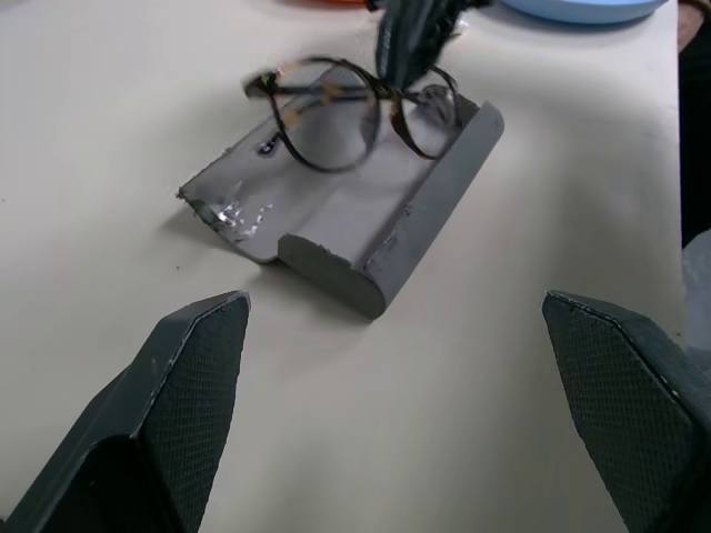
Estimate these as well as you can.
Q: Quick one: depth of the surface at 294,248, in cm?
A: 21.4 cm
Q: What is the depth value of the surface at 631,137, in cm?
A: 31.4 cm
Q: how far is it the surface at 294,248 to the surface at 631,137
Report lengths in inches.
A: 10.5 in
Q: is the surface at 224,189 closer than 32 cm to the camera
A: Yes
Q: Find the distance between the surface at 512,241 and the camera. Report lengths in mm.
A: 244 mm
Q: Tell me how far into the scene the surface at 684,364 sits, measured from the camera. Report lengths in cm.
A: 6.4 cm
